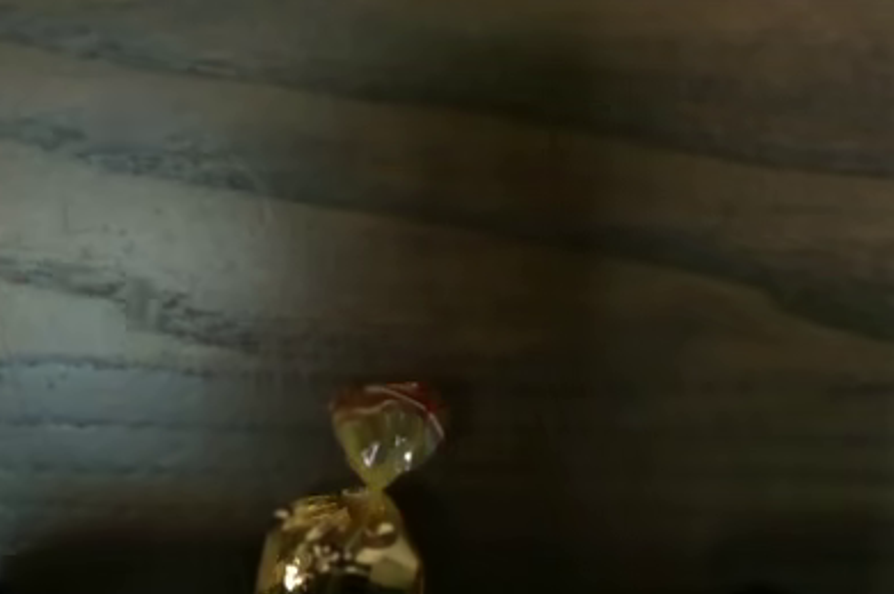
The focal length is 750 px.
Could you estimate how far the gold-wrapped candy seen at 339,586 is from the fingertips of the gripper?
10 mm
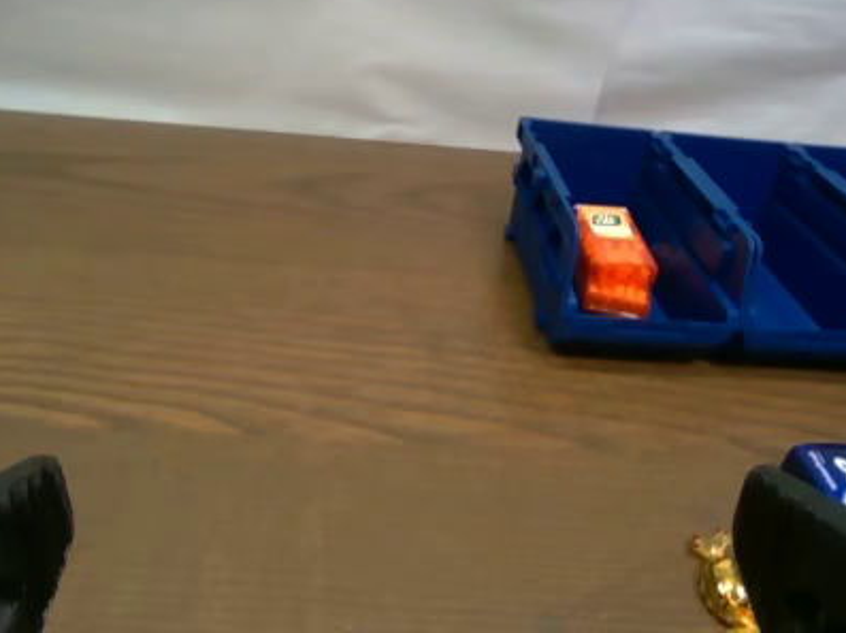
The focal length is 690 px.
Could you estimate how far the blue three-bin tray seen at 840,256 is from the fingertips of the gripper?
432 mm
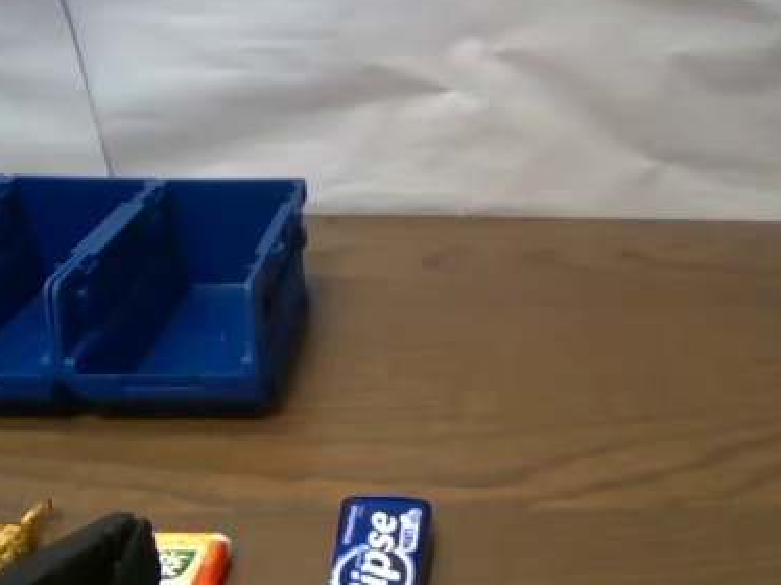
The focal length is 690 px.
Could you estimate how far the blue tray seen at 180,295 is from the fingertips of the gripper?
428 mm
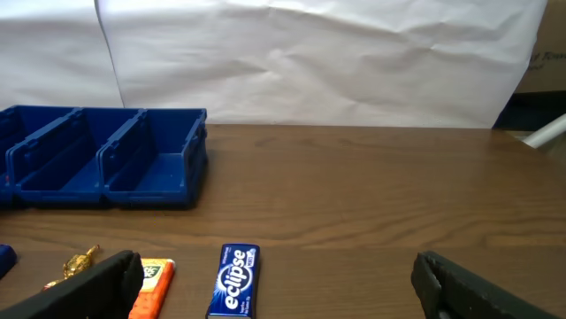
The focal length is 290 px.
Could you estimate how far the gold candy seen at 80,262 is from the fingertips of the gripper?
281 mm
